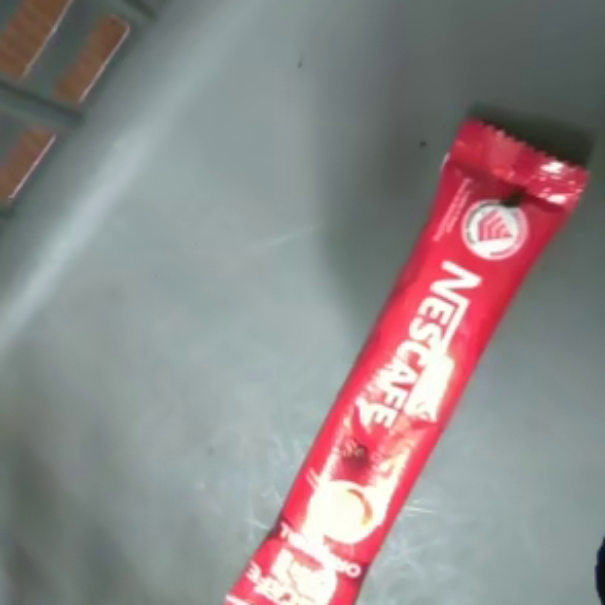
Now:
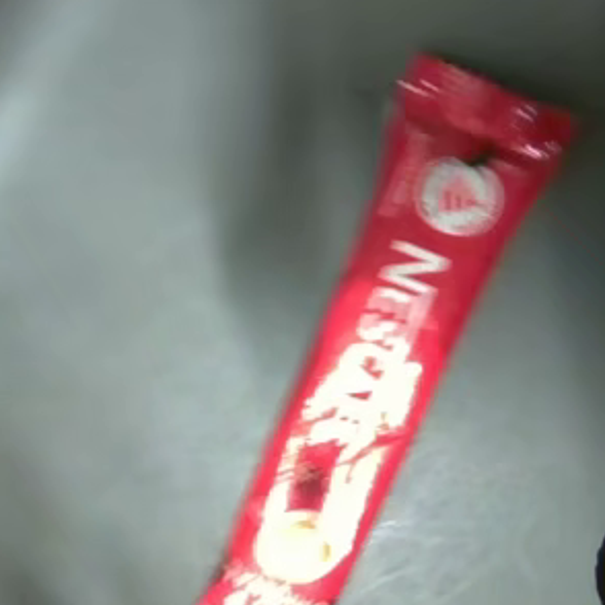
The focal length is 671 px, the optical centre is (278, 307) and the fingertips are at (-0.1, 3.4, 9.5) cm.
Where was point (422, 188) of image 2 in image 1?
[467, 221]
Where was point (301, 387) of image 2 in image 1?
[357, 376]
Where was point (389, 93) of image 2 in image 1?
[454, 139]
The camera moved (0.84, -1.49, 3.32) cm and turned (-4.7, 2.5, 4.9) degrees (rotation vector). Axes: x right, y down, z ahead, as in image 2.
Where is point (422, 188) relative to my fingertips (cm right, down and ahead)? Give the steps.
In image 1: (467, 221)
Lens distortion: small
With the camera's turn undone = (467, 221) rotated by (4.7, -2.5, -4.9) degrees = (428, 151)
Parallax in y = 151 - 188 = -37 px
Pixels from centre = 151 - 307 = -156 px
Depth = (focal length * move down - pixels from centre * move ahead) / parallax = (671 * (-1.49) - (-156) * 3.32) / (-37) = (-999.79 - (-517.92)) / (-37) = -481.87 / (-37) = 13.0 cm
Right of the camera = (x - centre x) * depth / focal length = (422 - 278) * 13.0 / 671 = 2.8 cm
Down from the camera = (y - centre y) * depth / focal length = (188 - 307) * 13.0 / 671 = -2.3 cm
From the fingertips = (right, down, depth) - fingertips = (2.8, -2.3, 13.0) - (-0.1, 3.4, 9.5) = (2.9, -5.7, 3.5) cm
If I closed now, would that point be between the fingertips? no
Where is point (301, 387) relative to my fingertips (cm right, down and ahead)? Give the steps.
In image 1: (357, 376)
Lens distortion: small
With the camera's turn undone = (357, 376) rotated by (4.7, -2.5, -4.9) degrees = (330, 315)
Parallax in y = 315 - 387 = -72 px
Pixels from centre = 315 - 307 = 8 px
Depth = (focal length * move down - pixels from centre * move ahead) / parallax = (671 * (-1.49) - 8 * 3.32) / (-72) = (-999.79 - 26.56) / (-72) = -1026.35 / (-72) = 14.3 cm
Right of the camera = (x - centre x) * depth / focal length = (301 - 278) * 14.3 / 671 = 0.5 cm
Down from the camera = (y - centre y) * depth / focal length = (387 - 307) * 14.3 / 671 = 1.7 cm
From the fingertips = (right, down, depth) - fingertips = (0.5, 1.7, 14.3) - (-0.1, 3.4, 9.5) = (0.6, -1.7, 4.8) cm
If I closed now, would that point be between the fingertips? no
